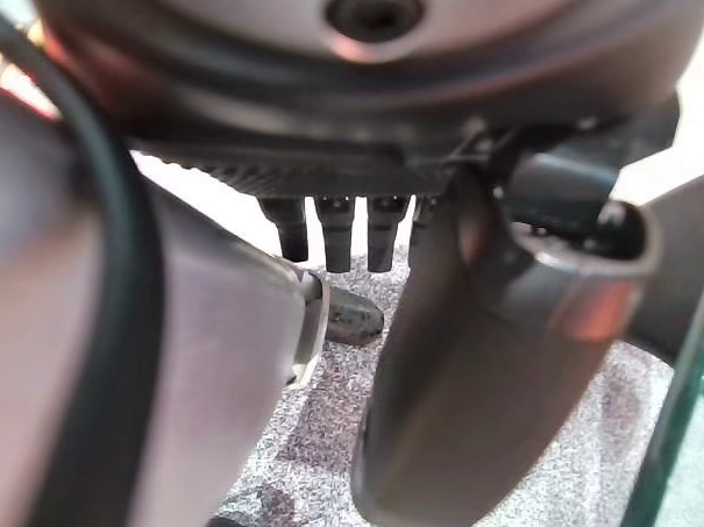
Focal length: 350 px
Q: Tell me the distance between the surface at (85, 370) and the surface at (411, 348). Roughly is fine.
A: 6 centimetres
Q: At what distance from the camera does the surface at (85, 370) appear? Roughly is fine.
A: 7 centimetres
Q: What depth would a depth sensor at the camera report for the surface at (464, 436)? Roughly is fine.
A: 7 centimetres
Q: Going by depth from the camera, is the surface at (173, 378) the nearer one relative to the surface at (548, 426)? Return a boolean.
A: false
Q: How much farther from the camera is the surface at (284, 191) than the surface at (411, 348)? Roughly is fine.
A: 2 centimetres
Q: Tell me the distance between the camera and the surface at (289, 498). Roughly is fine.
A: 45 centimetres
